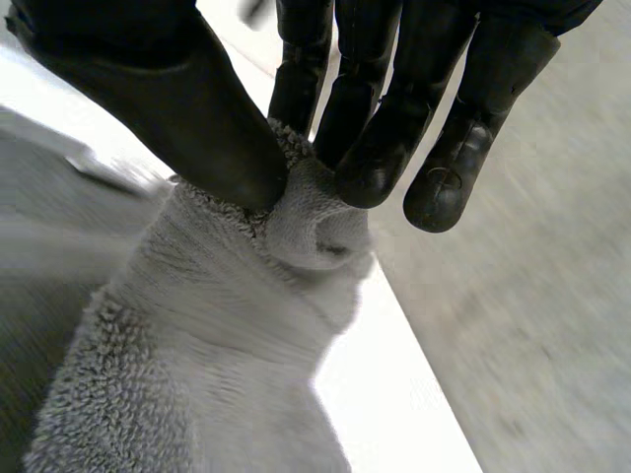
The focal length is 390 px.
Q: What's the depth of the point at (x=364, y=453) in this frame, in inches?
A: approximately 14.9in
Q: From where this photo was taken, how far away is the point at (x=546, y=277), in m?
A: approximately 0.578m
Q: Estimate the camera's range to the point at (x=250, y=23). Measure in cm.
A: approximately 71.0cm
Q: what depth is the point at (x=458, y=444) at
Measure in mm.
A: approximately 567mm
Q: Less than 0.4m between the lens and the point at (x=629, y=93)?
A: no
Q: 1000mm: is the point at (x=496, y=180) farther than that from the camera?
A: no
